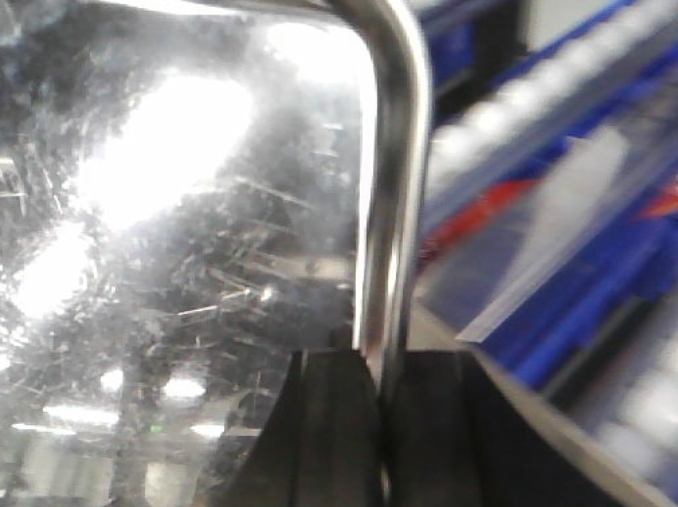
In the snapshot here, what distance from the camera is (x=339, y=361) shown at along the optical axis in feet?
0.377

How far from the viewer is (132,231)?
6.47 inches

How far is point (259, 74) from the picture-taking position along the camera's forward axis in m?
0.155

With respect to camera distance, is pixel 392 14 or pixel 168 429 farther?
pixel 168 429

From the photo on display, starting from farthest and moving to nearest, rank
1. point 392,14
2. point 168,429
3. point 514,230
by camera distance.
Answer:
point 514,230 → point 168,429 → point 392,14

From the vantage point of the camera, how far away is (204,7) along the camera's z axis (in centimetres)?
15.5

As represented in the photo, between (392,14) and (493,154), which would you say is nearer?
(392,14)

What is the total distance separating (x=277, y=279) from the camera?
6.42 inches

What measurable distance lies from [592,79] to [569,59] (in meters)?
0.022

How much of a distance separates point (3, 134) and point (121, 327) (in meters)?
0.055

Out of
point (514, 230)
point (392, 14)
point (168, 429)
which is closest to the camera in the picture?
point (392, 14)

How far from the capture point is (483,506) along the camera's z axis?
86 mm

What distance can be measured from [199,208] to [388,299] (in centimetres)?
5.6

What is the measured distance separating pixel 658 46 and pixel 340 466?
49.4 cm

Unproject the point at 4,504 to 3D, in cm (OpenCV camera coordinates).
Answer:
(-8.3, 6.2, 17.7)

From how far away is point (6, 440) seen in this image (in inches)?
6.95

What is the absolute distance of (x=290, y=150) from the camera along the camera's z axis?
158 mm

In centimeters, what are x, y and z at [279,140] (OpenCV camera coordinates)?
(-1.4, -2.7, 15.8)

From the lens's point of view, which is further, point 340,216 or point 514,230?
point 514,230

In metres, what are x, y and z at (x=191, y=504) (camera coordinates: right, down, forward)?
(-0.036, 0.062, 0.173)

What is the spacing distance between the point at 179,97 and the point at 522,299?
0.214m

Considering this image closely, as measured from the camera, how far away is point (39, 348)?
17.3 cm

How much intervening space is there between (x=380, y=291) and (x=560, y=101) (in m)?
0.346
